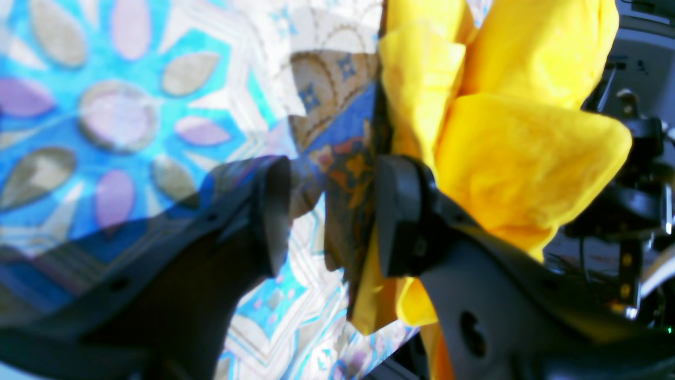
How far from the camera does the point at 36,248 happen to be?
67 mm

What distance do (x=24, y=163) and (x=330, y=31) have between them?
108 millimetres

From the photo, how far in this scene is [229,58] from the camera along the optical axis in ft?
0.297

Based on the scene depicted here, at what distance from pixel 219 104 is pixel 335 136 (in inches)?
2.23

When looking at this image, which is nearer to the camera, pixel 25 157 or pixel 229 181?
pixel 25 157

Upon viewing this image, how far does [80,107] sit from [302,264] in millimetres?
96

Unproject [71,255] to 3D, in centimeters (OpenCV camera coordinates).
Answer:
(-6.9, 1.6, 7.2)

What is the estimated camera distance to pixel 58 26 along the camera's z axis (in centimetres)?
6.1

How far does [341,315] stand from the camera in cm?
17.1

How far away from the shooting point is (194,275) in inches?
2.64

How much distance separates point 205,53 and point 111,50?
0.077ft

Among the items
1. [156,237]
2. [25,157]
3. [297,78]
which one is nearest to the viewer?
[25,157]

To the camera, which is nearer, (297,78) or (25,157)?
(25,157)

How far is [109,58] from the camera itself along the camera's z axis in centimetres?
6.9

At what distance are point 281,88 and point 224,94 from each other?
0.076 feet

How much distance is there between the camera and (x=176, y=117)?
0.082 metres

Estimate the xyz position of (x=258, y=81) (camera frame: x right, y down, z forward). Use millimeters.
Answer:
(-30, -39, 99)

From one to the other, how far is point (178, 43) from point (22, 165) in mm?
47

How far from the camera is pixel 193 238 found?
0.225ft

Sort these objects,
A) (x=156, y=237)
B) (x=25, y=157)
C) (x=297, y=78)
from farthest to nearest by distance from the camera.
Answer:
(x=297, y=78) → (x=156, y=237) → (x=25, y=157)

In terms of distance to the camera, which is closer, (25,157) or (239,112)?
(25,157)

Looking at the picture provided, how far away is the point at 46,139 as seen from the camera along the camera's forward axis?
0.208ft

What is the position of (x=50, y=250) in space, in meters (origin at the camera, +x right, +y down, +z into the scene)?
(-0.071, 0.014, 0.069)
